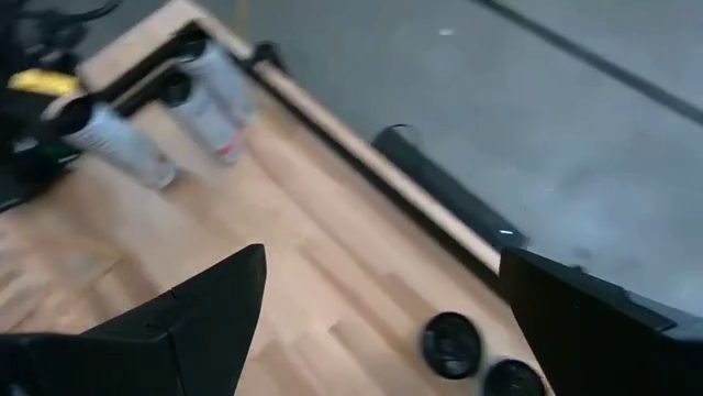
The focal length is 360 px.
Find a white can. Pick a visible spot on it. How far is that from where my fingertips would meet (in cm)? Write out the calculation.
Where the fingertips would meet: pixel (392, 258), depth ≈ 10.9 cm
White can: pixel (96, 131), depth ≈ 41.8 cm
Ahead = object depth − fingertip depth = 41.8 − 10.9 = 30.9 cm
Right of the fingertips ≈ -32.3 cm
Down from the fingertips ≈ -9.7 cm
Total distance = √(ahead² + right² + down²) = √(30.9² + (-32.3)² + (-9.7)²) = 45.7 cm
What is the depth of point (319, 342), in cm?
45.5
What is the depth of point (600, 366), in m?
0.070
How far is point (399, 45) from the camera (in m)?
1.705
